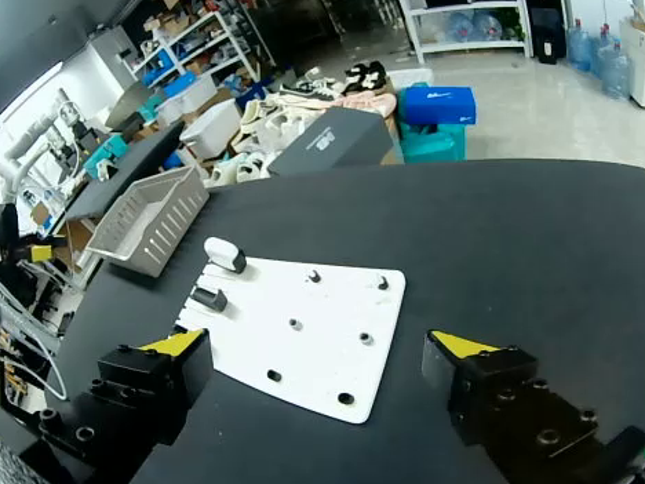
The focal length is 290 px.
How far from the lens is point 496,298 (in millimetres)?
240

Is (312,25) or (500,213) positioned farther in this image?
(312,25)

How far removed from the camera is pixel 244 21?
270.0 cm

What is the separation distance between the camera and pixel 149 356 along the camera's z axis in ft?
0.226

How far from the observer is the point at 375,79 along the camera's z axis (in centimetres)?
109.9

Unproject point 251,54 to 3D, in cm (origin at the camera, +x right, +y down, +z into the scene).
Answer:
(-87.6, -230.7, 297.2)

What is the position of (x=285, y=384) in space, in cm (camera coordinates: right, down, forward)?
(-3.6, 14.2, 26.5)

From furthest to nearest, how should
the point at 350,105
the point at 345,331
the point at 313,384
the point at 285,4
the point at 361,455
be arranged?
the point at 285,4
the point at 350,105
the point at 345,331
the point at 313,384
the point at 361,455

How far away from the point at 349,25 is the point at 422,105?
3486 millimetres

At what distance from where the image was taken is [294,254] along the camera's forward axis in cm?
38.4

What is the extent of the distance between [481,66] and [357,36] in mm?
2254

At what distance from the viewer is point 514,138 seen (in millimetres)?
1353

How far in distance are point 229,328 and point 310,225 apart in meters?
0.178

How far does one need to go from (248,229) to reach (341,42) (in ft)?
14.463

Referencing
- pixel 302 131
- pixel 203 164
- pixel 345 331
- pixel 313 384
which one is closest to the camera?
pixel 313 384

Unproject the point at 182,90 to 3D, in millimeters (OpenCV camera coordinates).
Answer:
(-1359, -1458, 2306)

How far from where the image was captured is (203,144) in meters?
1.619

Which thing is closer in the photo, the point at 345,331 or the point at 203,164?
the point at 345,331

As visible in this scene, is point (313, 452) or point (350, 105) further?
point (350, 105)

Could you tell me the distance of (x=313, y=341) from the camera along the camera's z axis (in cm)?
28.5

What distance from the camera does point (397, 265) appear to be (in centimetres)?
31.0

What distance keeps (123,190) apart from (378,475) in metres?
1.439

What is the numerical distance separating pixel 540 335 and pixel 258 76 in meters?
3.779
